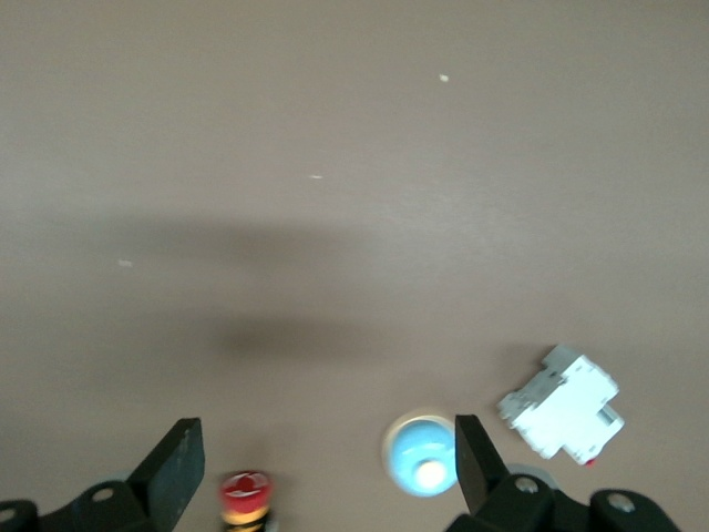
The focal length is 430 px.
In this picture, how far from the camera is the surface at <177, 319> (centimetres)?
About 34.6 centimetres.
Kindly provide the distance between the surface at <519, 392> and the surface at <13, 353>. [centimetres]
About 41.4 centimetres.
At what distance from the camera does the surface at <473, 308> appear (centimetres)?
About 35.3 centimetres.
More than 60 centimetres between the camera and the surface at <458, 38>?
No.
